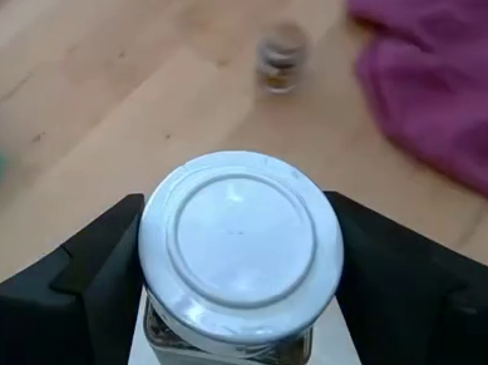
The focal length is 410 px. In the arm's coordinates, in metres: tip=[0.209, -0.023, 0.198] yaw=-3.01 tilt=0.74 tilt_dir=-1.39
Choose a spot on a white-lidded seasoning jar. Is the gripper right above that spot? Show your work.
White-lidded seasoning jar: at (241, 246)
Spot straight below the gripper: (226, 214)
Error right in the image ≈ 0.002 m
Error up in the image ≈ -0.011 m
Image right, in the arm's axes = (cos(yaw), sin(yaw)) = (cos(-3.01), sin(-3.01)) = (-0.991, -0.131)
Image up, in the arm's axes = (-sin(yaw), cos(yaw)) = (0.131, -0.991)
Move = error right * image right + error up * image up = 0.002 * (-0.991, -0.131) + (-0.011) * (0.131, -0.991) = (-0.003, 0.011) m
Target = tip + move = (0.209, -0.023) + (-0.003, 0.011) = (0.206, -0.012) m
Length of the move = sqrt((-0.003)^2 + 0.011^2) = 0.011 m
Lined up (within 0.02 m)? 0.011 < 0.02, so yes
